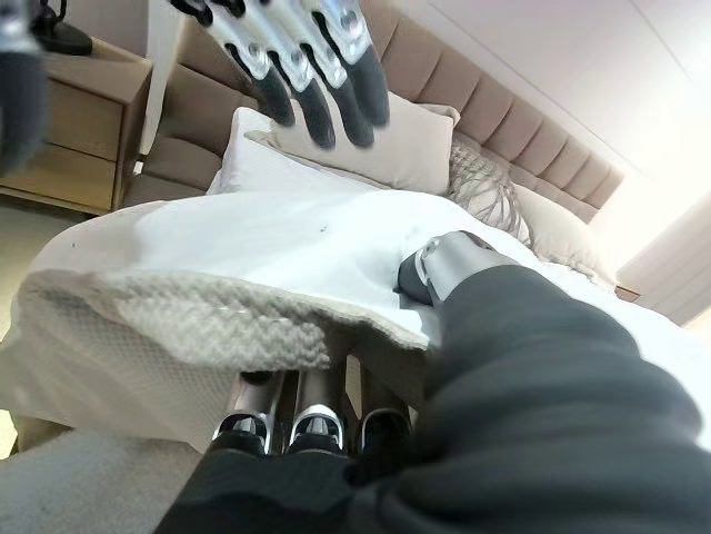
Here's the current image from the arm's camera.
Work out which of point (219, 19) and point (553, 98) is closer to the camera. point (219, 19)
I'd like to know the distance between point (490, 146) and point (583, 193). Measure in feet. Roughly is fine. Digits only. 2
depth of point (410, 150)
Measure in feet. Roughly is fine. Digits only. 3
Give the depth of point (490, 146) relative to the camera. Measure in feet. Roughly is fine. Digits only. 4
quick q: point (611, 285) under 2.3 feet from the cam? no
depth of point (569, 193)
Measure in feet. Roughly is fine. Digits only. 5
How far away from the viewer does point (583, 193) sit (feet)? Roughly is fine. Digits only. 5
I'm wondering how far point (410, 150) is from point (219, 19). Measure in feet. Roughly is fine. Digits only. 3
